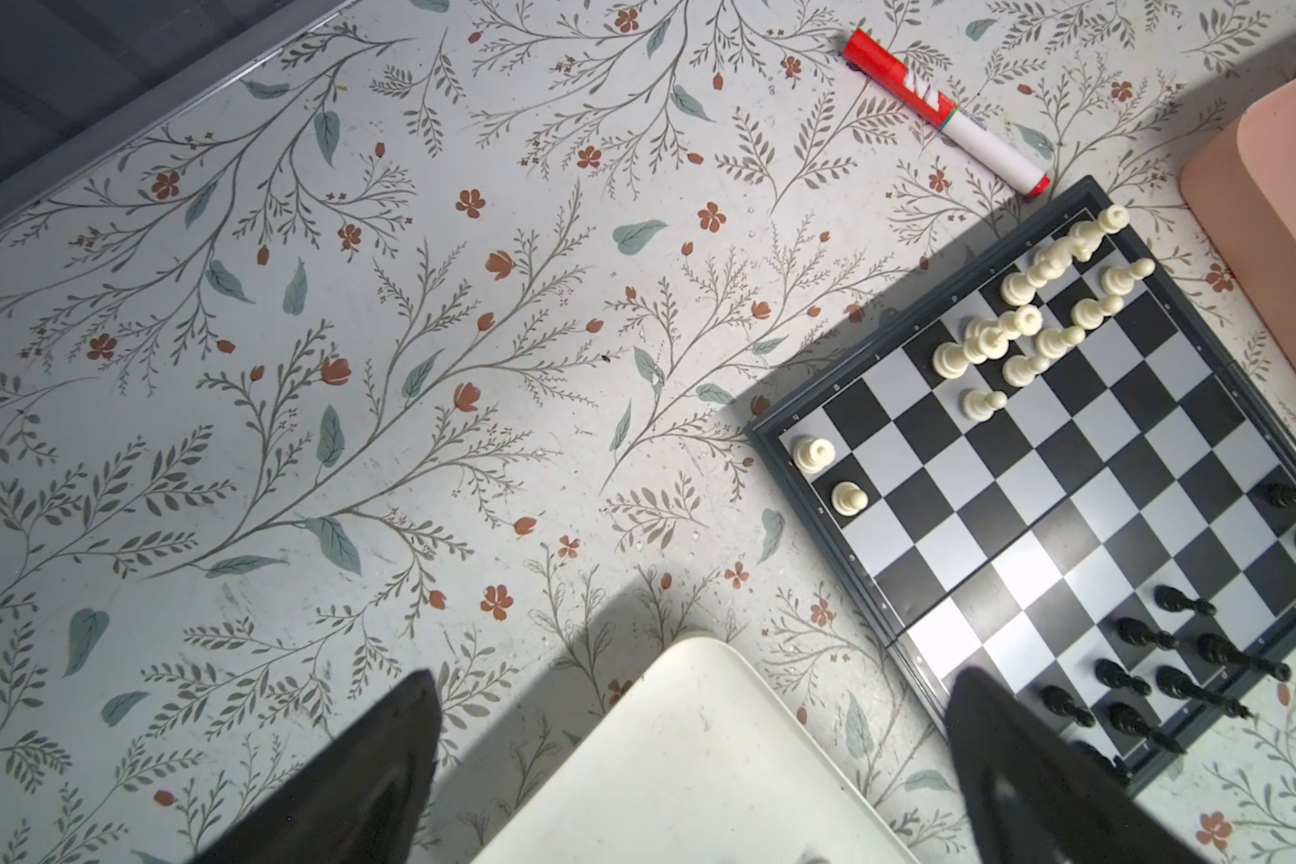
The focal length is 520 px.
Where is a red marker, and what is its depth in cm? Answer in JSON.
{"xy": [864, 54], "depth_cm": 31.5}
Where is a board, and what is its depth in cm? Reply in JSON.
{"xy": [1018, 535], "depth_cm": 27.1}
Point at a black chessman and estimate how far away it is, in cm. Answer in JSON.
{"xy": [1218, 650], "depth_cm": 26.2}
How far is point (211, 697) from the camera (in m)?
0.265
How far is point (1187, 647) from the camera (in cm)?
26.8
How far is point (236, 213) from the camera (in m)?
0.300
